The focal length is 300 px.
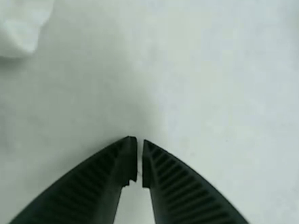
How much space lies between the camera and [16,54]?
115 mm

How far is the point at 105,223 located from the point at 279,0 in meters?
0.100

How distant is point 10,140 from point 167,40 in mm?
74

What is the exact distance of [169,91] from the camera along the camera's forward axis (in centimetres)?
12.0

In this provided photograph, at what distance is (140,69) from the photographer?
0.118 m

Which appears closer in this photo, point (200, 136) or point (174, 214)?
point (174, 214)

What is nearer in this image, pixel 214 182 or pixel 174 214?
pixel 174 214

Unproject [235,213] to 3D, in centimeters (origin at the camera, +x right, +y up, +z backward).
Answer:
(2.5, -2.9, -8.9)

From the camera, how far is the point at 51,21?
113mm

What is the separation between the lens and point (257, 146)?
4.91 inches

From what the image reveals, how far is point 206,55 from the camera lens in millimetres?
116

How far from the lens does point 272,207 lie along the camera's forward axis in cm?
13.1

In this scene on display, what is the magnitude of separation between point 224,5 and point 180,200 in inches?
2.81

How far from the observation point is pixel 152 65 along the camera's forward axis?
0.117m

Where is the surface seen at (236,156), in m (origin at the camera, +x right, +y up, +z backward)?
(0.036, -0.018, -0.126)

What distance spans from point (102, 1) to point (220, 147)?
0.073 metres

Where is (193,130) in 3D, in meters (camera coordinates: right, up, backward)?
(0.018, -0.007, -0.123)

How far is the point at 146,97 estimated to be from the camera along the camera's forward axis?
120 mm

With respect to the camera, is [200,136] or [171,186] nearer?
[171,186]

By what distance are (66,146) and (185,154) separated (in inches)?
1.90

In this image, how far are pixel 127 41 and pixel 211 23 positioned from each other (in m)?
0.033
